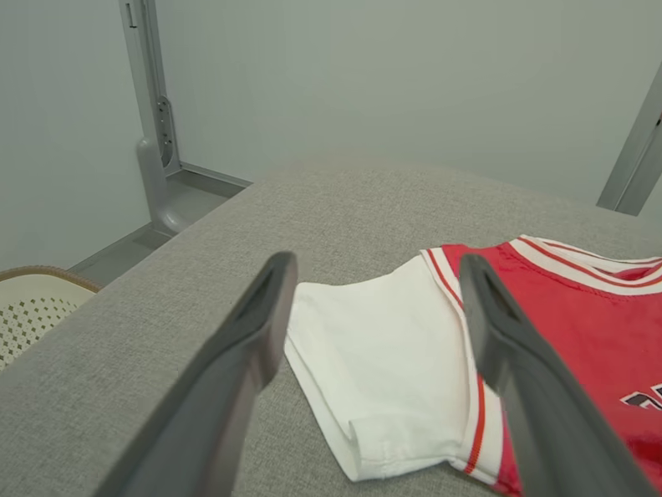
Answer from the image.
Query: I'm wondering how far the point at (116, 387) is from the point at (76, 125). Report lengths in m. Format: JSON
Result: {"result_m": 0.541}
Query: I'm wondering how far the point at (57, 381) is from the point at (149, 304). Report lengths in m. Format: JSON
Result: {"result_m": 0.067}
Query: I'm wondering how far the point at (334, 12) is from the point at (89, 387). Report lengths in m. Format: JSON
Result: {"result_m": 0.712}
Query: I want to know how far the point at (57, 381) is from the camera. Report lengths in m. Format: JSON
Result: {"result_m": 0.230}
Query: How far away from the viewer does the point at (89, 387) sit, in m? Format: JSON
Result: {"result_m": 0.224}
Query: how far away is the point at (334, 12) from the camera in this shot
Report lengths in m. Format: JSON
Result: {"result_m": 0.717}
